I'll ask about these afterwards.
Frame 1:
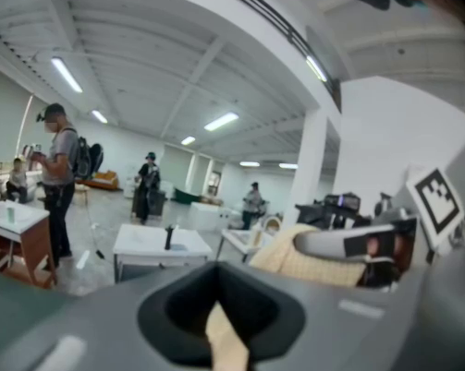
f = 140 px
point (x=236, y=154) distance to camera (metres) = 5.45
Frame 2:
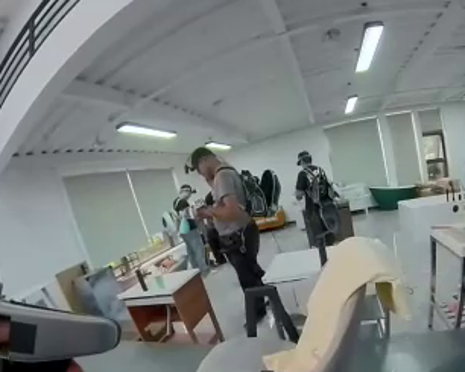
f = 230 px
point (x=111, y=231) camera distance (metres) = 4.25
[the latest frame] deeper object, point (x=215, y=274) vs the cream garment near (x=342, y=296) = point (x=215, y=274)
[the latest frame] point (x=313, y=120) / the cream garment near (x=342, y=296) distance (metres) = 5.73
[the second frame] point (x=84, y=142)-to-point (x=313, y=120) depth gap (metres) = 1.75
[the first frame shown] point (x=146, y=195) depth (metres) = 2.55
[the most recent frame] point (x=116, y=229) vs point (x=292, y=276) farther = point (x=116, y=229)
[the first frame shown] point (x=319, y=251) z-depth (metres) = 0.11
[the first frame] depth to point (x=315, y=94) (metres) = 1.50
